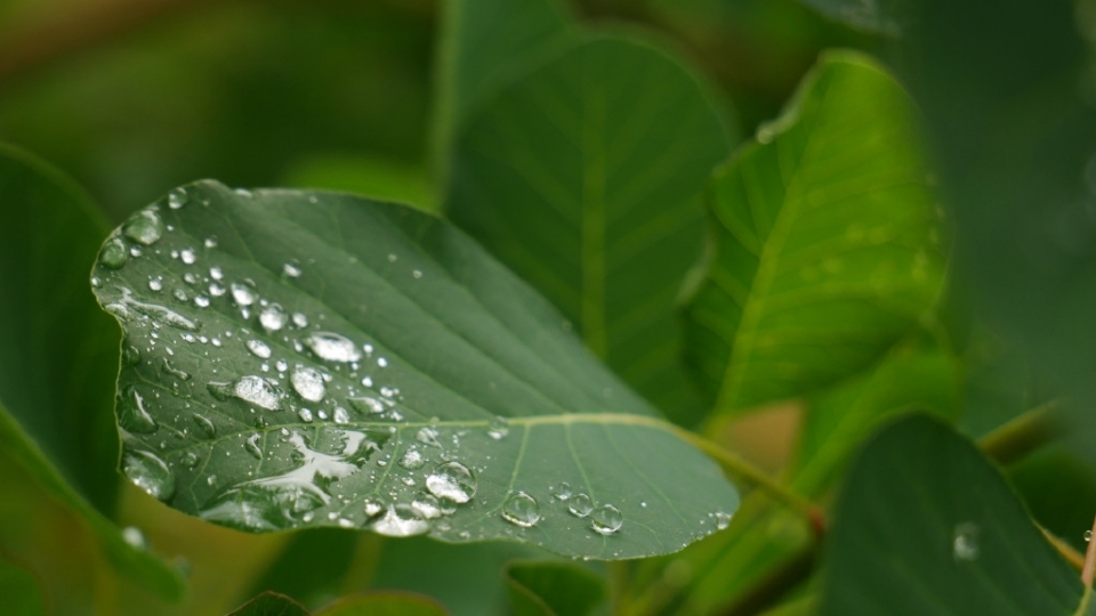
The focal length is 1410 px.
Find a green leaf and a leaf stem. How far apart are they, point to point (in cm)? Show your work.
Green leaf: pixel (377, 382), depth ≈ 12.8 cm
Leaf stem: pixel (758, 480), depth ≈ 15.2 cm
Difference across the image ≈ 4.0 cm
Depth difference = 15.2 - 12.8 = 2.4 cm
Distance = √(difference across the image² + depth difference²) = √(4.0² + 2.4²) = 4.7 cm
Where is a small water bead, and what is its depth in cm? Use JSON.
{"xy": [249, 391], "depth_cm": 11.9}
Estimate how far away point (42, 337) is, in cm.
14.3
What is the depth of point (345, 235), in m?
0.137
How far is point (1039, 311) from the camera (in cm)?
9.3
